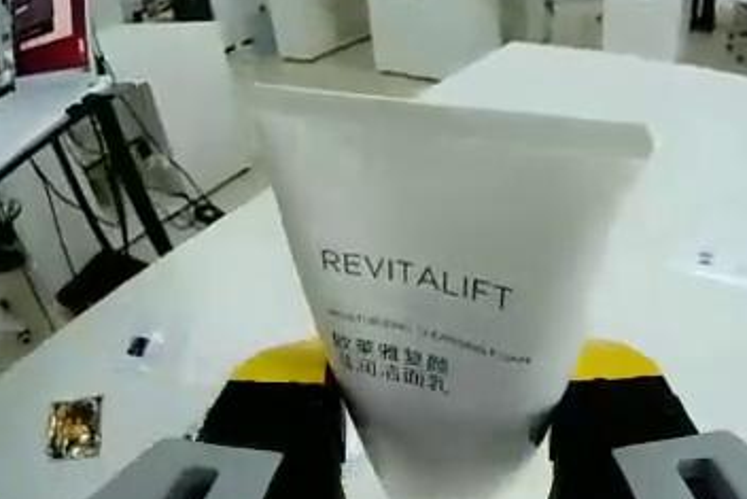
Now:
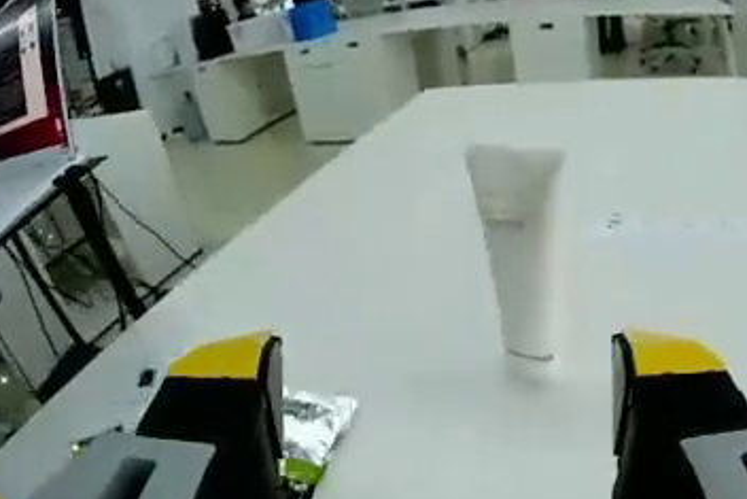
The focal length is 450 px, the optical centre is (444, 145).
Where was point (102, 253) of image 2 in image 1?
[129, 173]
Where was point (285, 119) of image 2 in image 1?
[357, 45]
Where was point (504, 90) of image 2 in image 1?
[588, 57]
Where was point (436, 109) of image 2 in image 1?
[515, 67]
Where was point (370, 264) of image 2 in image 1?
hidden
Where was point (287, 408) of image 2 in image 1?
hidden
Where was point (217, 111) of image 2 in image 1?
[289, 28]
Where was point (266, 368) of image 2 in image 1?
on the gripper
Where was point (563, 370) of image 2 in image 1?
hidden
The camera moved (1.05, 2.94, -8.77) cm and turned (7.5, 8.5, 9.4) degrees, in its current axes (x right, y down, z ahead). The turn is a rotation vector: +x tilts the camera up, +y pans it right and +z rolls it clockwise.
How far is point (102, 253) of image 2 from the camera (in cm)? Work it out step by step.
Match in image 1: (129, 173)
Lens distortion: too large to triangulate
Estimated depth ≈ 59.2 cm
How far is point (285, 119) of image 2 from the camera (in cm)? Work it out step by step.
Match in image 1: (357, 45)
Lens distortion: too large to triangulate
Estimated depth ≈ 393.6 cm
